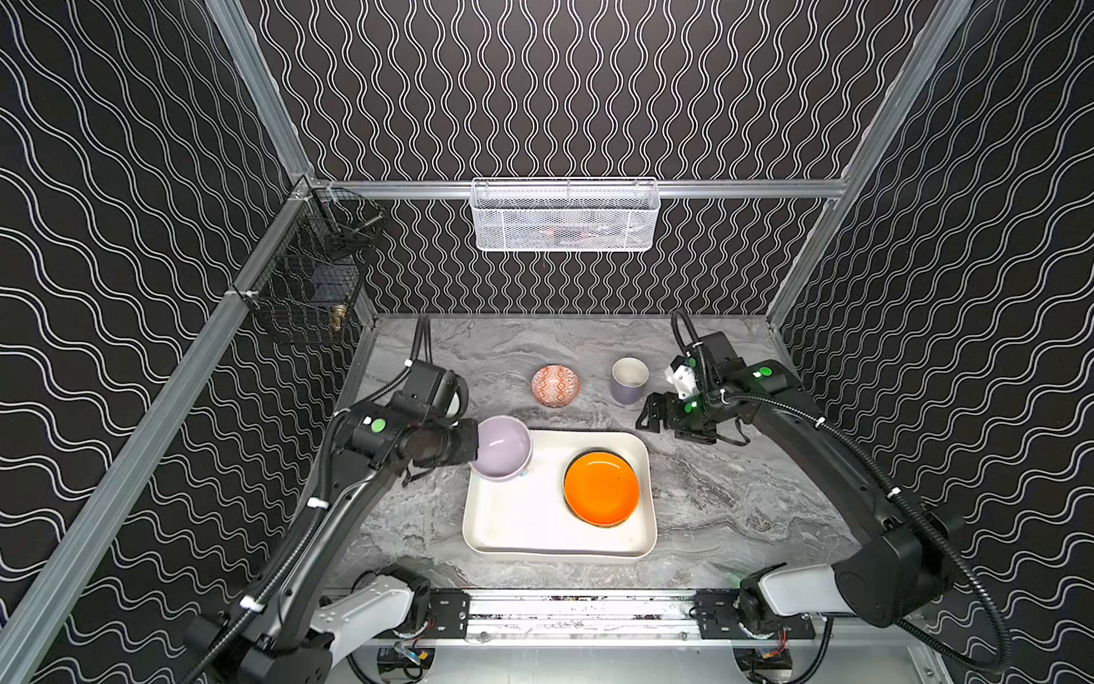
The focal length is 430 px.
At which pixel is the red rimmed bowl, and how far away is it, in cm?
(558, 387), 105.6 cm
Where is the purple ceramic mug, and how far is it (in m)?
(629, 375), 1.050 m
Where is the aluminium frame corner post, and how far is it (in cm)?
(236, 33), 71.5 cm
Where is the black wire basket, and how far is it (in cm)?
(311, 280), 92.5 cm
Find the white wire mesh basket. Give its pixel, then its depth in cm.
(564, 215), 61.7 cm
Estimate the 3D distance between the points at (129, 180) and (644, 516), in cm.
96.6
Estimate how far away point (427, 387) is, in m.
0.536
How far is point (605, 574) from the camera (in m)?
0.805
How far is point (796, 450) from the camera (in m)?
0.508
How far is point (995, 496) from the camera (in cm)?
61.9
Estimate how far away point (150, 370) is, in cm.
57.5
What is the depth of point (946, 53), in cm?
73.5
